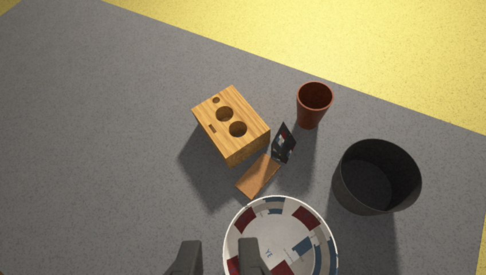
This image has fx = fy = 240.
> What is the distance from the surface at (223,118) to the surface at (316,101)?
~21.2 cm
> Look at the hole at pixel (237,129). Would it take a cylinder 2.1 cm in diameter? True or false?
true
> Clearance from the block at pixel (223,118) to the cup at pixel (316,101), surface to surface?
~7.2 cm
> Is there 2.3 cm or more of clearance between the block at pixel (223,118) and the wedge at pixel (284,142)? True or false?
false
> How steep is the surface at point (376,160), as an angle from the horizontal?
~85°
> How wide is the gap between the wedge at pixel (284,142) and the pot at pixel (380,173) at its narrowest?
~9.5 cm
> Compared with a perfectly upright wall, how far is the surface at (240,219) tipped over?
~7°
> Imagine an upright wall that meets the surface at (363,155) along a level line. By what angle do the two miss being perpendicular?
~85°
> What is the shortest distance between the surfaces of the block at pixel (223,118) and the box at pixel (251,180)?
~1.5 cm
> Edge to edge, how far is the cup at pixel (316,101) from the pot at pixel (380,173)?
~8.2 cm
